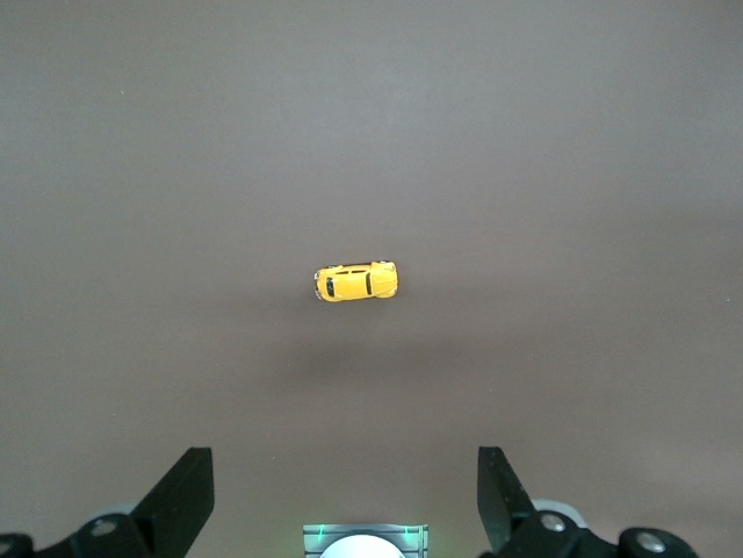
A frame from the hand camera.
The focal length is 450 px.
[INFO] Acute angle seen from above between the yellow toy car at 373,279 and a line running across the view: 4 degrees
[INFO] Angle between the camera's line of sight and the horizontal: 78 degrees
